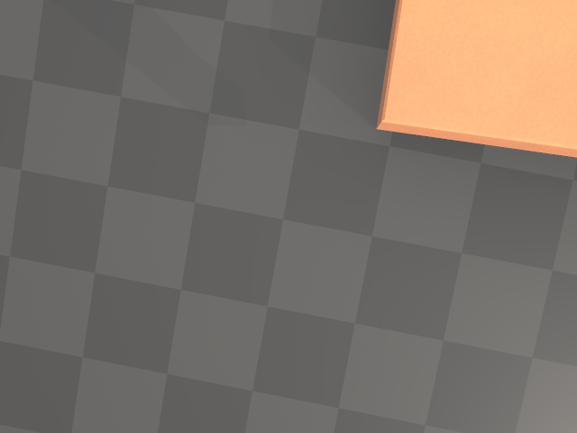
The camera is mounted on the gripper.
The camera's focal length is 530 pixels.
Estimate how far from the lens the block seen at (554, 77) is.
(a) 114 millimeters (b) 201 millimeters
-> a
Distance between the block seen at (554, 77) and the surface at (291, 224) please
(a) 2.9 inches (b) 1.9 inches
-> a
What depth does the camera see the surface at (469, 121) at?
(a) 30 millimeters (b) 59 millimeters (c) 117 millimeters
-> c
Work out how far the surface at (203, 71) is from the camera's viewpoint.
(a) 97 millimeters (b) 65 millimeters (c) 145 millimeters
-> c
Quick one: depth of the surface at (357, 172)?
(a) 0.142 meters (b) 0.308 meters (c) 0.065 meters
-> a
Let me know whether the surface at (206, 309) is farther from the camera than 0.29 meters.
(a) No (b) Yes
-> a
